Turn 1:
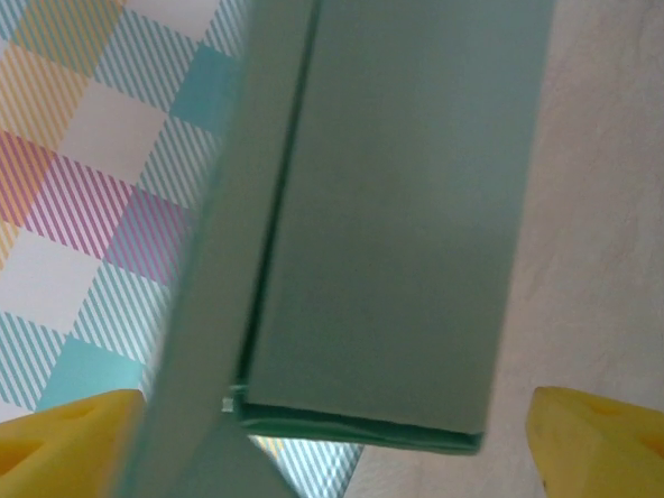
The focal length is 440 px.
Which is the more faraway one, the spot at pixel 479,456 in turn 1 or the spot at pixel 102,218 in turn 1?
the spot at pixel 102,218 in turn 1
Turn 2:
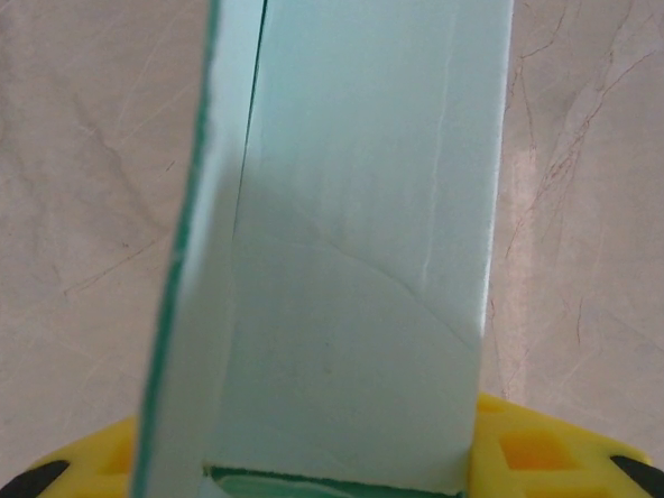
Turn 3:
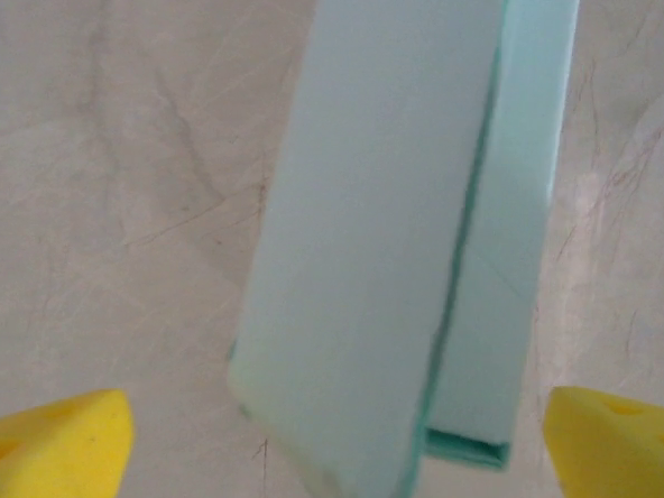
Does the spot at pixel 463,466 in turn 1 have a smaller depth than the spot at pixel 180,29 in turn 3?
no
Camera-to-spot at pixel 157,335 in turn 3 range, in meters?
0.167 metres
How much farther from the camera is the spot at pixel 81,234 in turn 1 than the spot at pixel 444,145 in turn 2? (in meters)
0.408 metres
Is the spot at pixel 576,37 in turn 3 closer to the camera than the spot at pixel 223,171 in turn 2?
no
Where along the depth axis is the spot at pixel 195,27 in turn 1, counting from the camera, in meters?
0.490 metres
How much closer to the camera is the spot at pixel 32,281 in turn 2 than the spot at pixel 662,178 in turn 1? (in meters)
0.078 metres
